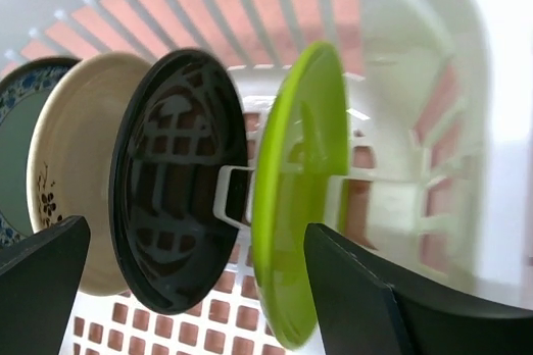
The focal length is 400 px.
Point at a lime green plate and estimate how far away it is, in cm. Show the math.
Location: (290, 139)
Opposite edges: (270, 326), (327, 44)
Apparent size = sqrt((327 - 270)**2 + (326 - 44)**2) = 288 px
Actual size ~ 12.7 cm
Depth = focal length * actual size / apparent size = 400 * 12.7 / 288 = 17.6 cm
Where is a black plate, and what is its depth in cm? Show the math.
Location: (182, 129)
Opposite edges: (159, 312), (194, 50)
Apparent size = sqrt((194 - 159)**2 + (312 - 50)**2) = 264 px
Actual size ~ 13.8 cm
Depth = focal length * actual size / apparent size = 400 * 13.8 / 264 = 20.9 cm
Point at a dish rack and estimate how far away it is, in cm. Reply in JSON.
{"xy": [425, 27], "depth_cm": 15.6}
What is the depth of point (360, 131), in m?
0.28
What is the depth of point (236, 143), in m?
0.28
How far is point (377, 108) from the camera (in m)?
0.26
